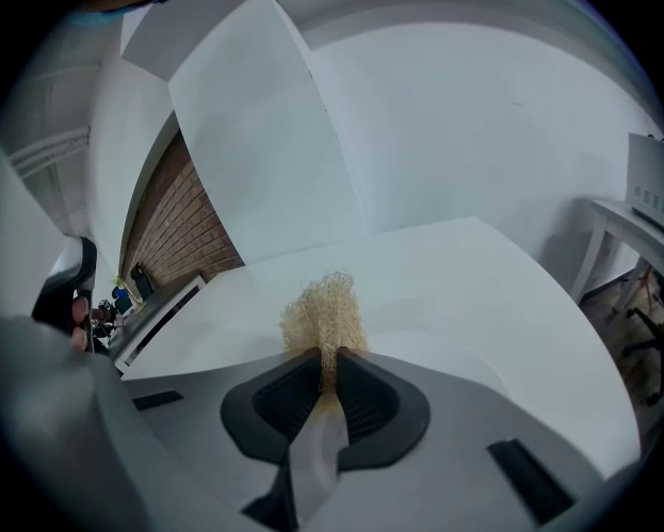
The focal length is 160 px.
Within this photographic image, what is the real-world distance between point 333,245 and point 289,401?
0.319 meters

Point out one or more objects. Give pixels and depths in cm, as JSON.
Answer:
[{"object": "scrubber", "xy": [323, 311], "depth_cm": 11.2}]

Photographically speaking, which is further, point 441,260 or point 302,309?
point 441,260

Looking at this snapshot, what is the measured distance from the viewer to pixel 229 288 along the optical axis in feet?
1.209

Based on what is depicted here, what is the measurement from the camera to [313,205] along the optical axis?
1.084ft

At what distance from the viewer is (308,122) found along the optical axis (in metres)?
0.241

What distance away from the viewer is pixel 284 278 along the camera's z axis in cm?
31.8

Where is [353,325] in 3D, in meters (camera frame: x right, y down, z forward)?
(0.016, 0.043, 0.112)

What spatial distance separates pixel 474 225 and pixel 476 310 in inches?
7.74

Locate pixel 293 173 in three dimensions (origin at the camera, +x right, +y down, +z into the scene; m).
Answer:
(-0.078, -0.191, 0.300)

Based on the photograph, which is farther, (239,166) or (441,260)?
(239,166)

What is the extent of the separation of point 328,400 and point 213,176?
509mm

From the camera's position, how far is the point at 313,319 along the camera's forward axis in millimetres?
113

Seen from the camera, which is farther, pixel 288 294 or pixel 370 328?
pixel 288 294

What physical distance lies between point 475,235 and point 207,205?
0.873 m

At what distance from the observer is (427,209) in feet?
1.332

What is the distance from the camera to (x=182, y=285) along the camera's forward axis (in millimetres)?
748

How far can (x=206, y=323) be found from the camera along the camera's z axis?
275mm
